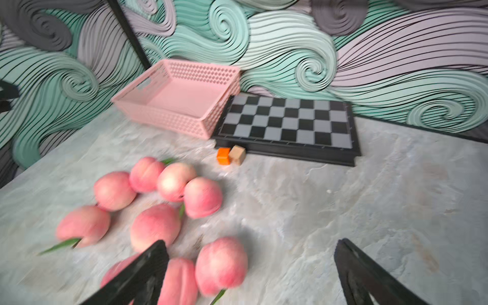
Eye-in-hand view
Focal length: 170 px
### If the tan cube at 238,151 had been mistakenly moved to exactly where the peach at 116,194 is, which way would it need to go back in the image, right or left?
right

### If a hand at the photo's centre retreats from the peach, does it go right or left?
right

